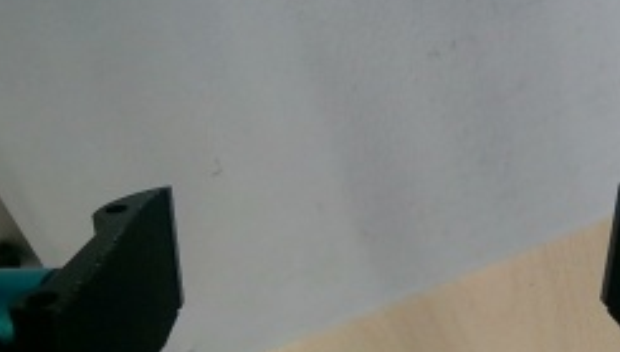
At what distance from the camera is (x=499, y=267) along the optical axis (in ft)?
1.017

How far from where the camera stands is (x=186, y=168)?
0.266 meters

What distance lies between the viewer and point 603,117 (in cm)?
26.9

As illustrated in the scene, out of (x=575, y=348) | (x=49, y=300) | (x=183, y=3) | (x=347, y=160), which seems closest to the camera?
(x=49, y=300)

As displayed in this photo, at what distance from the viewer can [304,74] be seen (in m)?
0.256

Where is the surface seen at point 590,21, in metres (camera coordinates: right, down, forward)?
(0.134, -0.073, 0.256)

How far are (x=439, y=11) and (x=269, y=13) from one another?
77 mm

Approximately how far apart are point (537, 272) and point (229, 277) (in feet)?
0.577

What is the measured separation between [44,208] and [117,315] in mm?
212

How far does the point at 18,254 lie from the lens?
0.996 m

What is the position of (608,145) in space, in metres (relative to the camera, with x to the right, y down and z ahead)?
(0.152, -0.016, 0.273)

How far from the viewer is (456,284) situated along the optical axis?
312 mm

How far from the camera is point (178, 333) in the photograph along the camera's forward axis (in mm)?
290

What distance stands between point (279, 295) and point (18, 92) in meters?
0.156

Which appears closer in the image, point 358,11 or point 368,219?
point 358,11

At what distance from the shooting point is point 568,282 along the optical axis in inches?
12.41

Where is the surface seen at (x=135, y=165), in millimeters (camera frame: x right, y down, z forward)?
(-82, -5, 264)

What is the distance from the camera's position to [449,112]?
26.5cm

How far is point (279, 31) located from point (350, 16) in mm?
33

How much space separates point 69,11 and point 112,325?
20.4 cm

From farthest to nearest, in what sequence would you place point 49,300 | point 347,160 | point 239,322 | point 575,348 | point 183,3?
point 575,348 → point 239,322 → point 347,160 → point 183,3 → point 49,300

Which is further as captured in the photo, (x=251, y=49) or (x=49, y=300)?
(x=251, y=49)

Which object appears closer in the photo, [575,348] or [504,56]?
[504,56]
